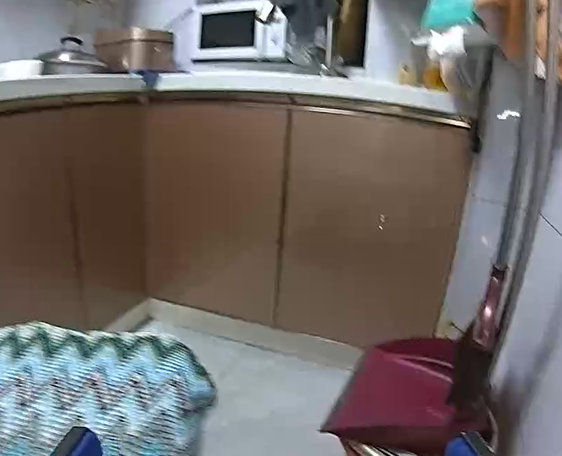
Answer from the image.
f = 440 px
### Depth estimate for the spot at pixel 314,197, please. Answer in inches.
43.8

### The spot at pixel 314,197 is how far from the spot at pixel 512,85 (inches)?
22.3

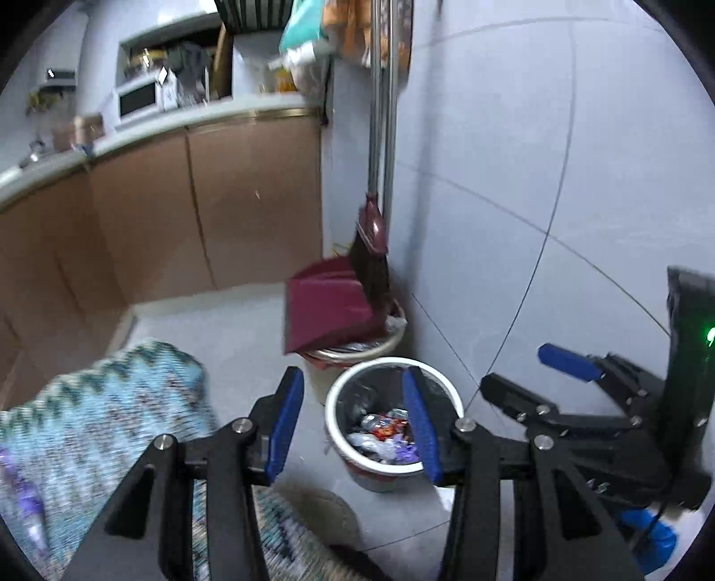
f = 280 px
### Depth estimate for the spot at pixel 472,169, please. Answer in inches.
14.8

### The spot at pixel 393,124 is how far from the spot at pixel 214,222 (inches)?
28.4

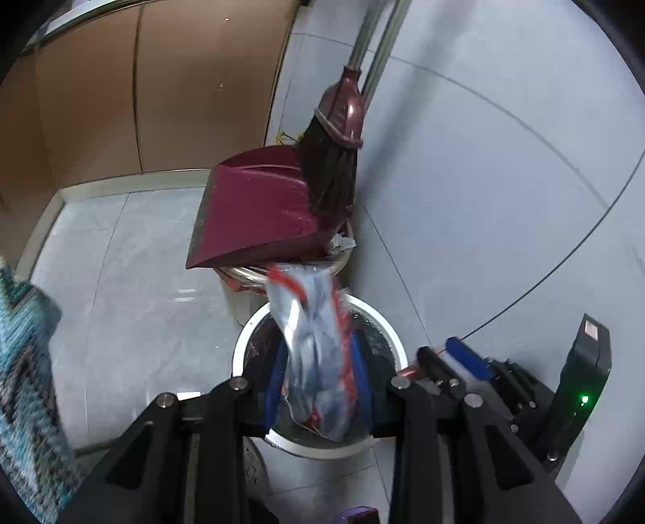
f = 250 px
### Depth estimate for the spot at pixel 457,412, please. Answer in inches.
2.4

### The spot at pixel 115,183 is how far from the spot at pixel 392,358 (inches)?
40.7

